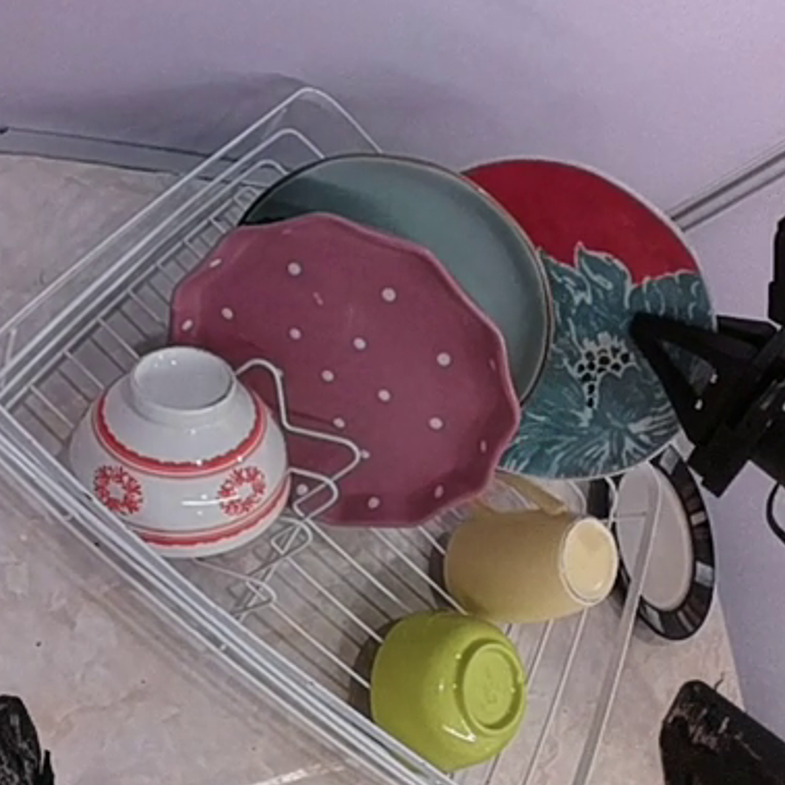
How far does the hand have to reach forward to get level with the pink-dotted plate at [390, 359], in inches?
11.0
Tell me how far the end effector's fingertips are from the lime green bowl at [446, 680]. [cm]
33.6
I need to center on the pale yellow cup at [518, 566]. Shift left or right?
right
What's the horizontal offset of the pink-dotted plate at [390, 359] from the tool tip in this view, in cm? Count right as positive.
2.6
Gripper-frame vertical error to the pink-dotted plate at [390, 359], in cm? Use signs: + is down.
7.1
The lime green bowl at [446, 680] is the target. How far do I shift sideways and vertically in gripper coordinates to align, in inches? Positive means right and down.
(2.4, 9.7)
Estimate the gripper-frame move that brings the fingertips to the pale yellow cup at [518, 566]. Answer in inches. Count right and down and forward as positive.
(4.5, 8.5, 11.2)
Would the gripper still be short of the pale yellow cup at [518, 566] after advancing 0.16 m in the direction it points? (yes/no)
yes
